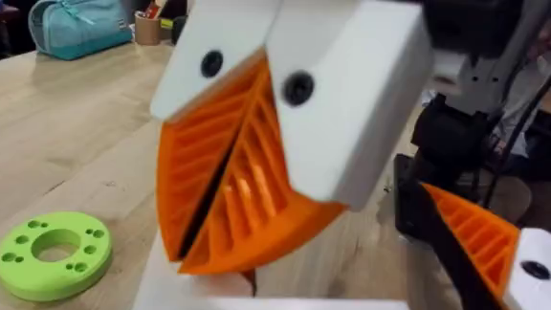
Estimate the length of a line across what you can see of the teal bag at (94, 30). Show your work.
Actual span ~ 21.3 cm
Endpoints: (29, 30), (130, 30)
Apparent span = 130 - 29 = 101 px
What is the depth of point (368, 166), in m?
0.110
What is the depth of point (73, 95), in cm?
56.8
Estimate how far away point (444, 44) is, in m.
0.110
